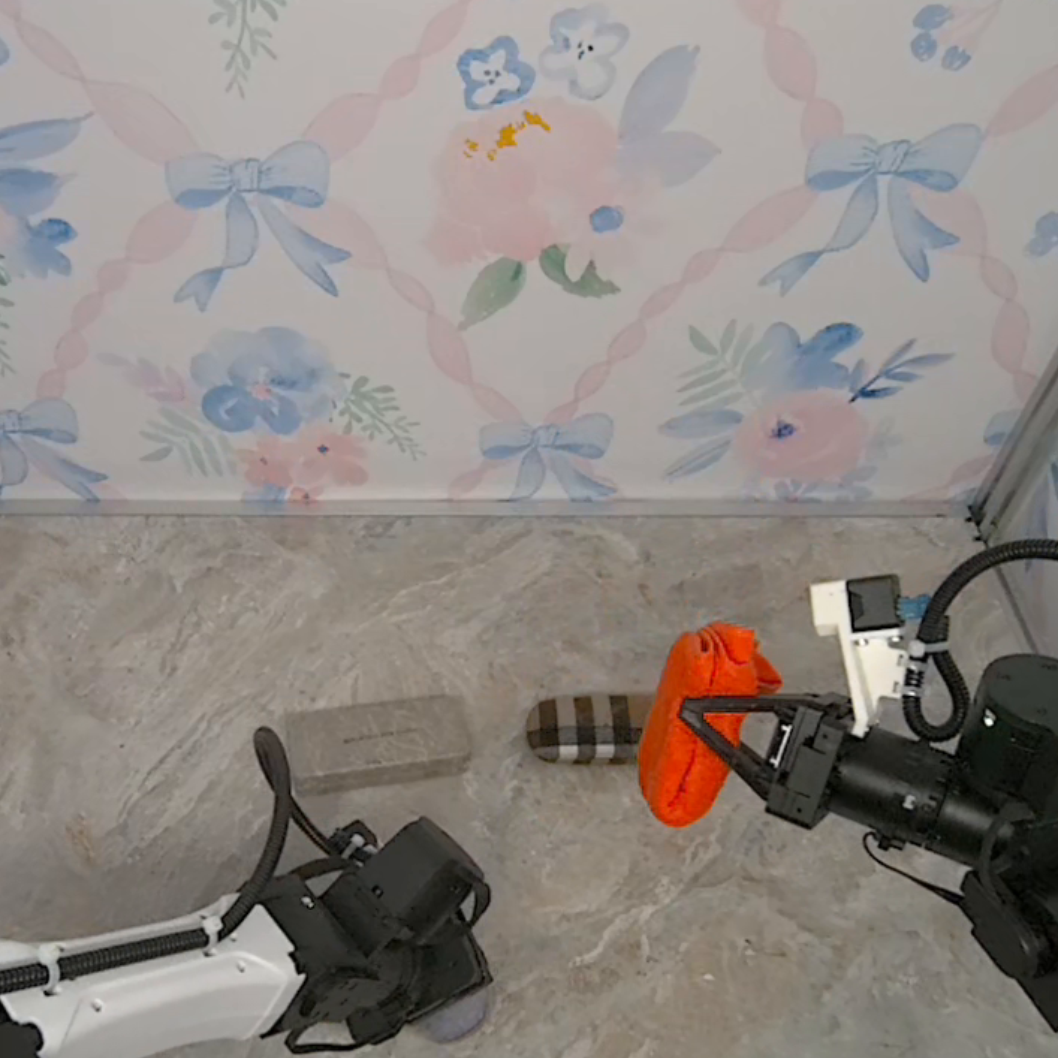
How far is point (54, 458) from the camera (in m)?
1.23
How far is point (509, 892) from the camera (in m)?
0.95
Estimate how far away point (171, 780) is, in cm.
102.1
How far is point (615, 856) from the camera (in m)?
0.98
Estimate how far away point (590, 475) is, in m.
1.24
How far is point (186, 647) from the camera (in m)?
1.12
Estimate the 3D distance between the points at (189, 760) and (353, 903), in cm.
39.1
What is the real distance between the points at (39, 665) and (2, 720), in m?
0.07
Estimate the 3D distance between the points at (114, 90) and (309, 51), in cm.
16.6
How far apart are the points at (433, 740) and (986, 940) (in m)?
0.52
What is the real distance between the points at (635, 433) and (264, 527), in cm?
41.3
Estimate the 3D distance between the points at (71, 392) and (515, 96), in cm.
53.1
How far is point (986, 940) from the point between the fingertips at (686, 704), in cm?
21.3
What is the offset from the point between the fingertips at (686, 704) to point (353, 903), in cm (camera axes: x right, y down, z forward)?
-21.0, 12.0, -2.3
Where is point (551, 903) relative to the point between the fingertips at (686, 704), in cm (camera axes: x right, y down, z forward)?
-5.1, 18.6, 24.1
